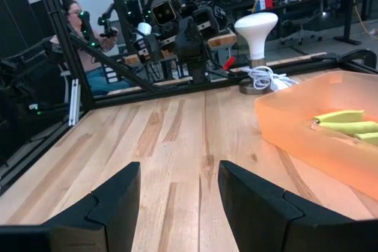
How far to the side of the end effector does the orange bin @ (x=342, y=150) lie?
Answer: right 7.6 inches
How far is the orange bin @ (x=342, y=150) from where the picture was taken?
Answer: 10.6 inches
